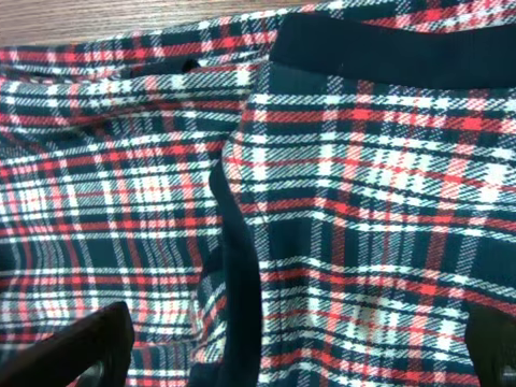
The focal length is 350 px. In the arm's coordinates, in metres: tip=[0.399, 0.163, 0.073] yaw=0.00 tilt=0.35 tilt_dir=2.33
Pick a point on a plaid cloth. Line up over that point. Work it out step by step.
Plaid cloth: at (101, 129)
Going straight down, the gripper lands at: (325, 281)
Offset right in the image ≈ -0.089 m
Offset up in the image ≈ 0.051 m
Image right, in the arm's axes = (cos(yaw), sin(yaw)) = (cos(0.00), sin(0.00)) = (1.000, 0.000)
Image up, in the arm's axes = (-sin(yaw), cos(yaw)) = (0.000, 1.000)
Move = offset right · image right + offset up · image up = -0.089 · (1.000, 0.000) + 0.051 · (0.000, 1.000) = (-0.089, 0.051) m
New position = tip + move = (0.399, 0.163) + (-0.089, 0.051) = (0.310, 0.214) m
Distance to move = √((-0.089)² + 0.051²) = 0.103 m
Lined up to begin with (within 0.02 m)? 0.103 ≥ 0.02, so no
